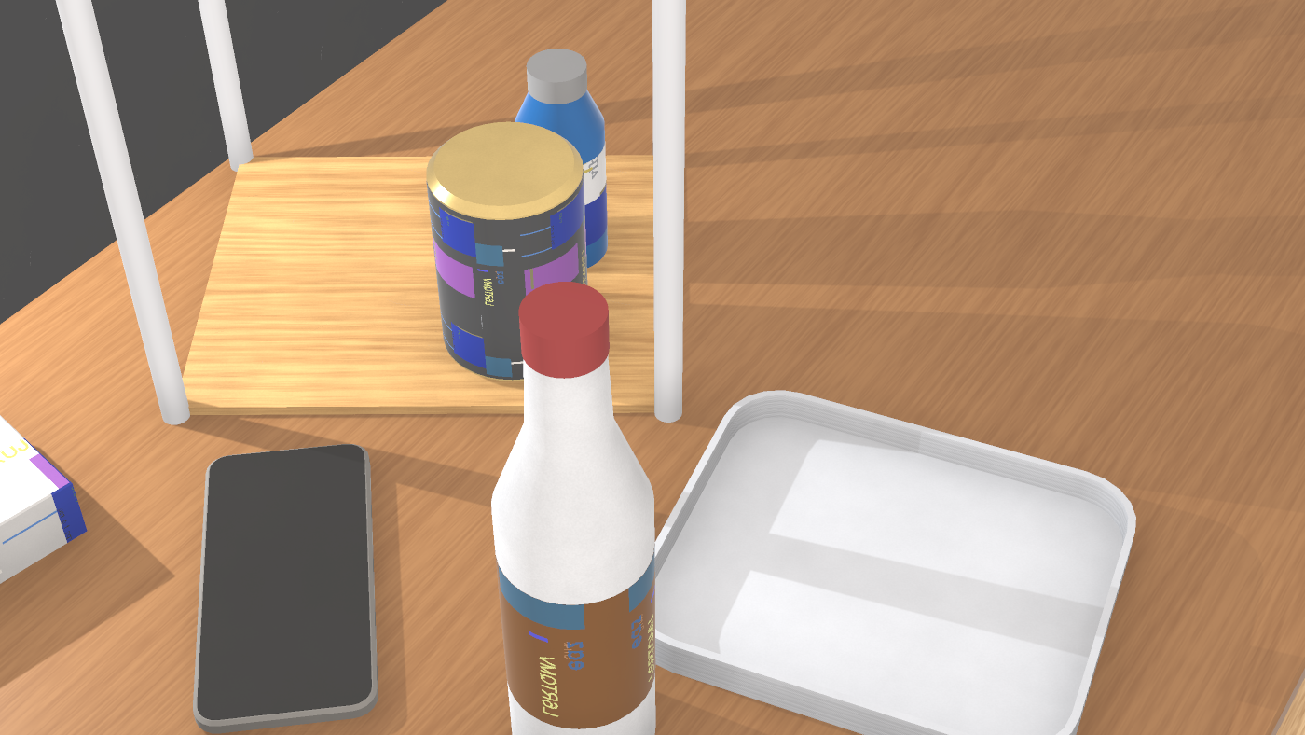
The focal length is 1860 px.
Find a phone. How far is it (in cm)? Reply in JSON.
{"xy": [286, 590], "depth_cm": 82.4}
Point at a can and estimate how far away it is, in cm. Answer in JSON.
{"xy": [501, 235], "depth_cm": 85.8}
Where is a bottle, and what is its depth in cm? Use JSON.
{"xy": [574, 535], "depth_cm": 65.9}
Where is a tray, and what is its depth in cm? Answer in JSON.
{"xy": [888, 574], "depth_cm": 83.6}
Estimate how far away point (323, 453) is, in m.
0.886
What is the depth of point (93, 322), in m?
0.968
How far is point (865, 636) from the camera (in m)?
0.810
